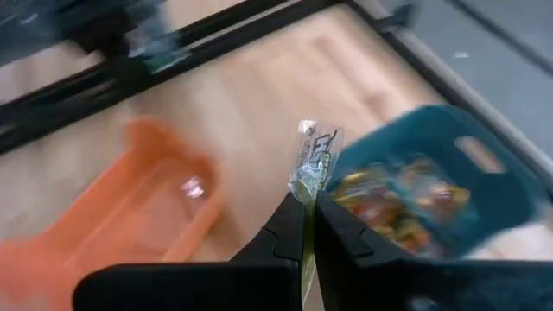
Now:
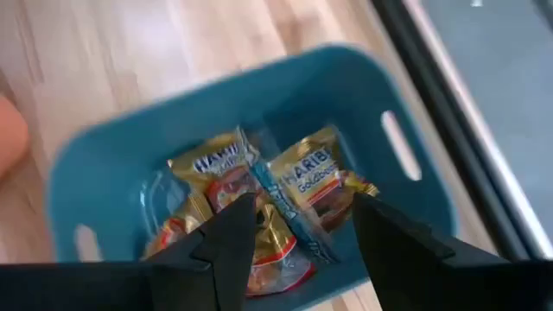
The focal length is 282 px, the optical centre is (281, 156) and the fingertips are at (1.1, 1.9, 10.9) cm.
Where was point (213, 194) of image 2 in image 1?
[363, 211]
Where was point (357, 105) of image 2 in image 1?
[436, 139]
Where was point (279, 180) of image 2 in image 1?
[407, 191]
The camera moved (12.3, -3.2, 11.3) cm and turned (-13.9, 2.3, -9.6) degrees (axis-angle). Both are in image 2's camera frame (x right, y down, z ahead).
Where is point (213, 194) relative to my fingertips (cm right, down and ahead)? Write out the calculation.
In image 1: (363, 211)
Lens distortion: small
Without the rotation = (363, 211) rotated by (13.9, -2.3, 9.6) degrees = (345, 154)
Disparity in x = 345 - 213 = 132 px
Pixels from centre = 345 - 281 = 64 px
Depth = (focal length * move right - pixels from centre * move ahead) / disparity = (282 * 12.3 - 64 * 11.3) / 132 = (3468.6 - 723.2) / 132 = 2745.4 / 132 = 20.8 cm
Right of the camera = (x - centre x) * depth / focal length = (213 - 281) * 20.8 / 282 = -5.0 cm
Down from the camera = (y - centre y) * depth / focal length = (194 - 156) * 20.8 / 282 = 2.8 cm
Offset = (right, down, depth) - fingertips = (-5.0, 2.8, 20.8) - (1.1, 1.9, 10.9) = (-6.1, 0.9, 9.9) cm
Between the fingers? no
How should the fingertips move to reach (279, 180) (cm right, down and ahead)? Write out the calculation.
In image 1: (407, 191)
Lens distortion: small
Without the rotation = (407, 191) rotated by (13.9, -2.3, 9.6) degrees = (391, 142)
Disparity in x = 391 - 279 = 112 px
Pixels from centre = 391 - 281 = 110 px
Depth = (focal length * move right - pixels from centre * move ahead) / disparity = (282 * 12.3 - 110 * 11.3) / 112 = (3468.6 - 1243) / 112 = 2225.6 / 112 = 19.9 cm
Right of the camera = (x - centre x) * depth / focal length = (279 - 281) * 19.9 / 282 = -0.1 cm
Down from the camera = (y - centre y) * depth / focal length = (180 - 156) * 19.9 / 282 = 1.7 cm
Offset = (right, down, depth) - fingertips = (-0.1, 1.7, 19.9) - (1.1, 1.9, 10.9) = (-1.2, -0.2, 9.0) cm
Between the fingers? no
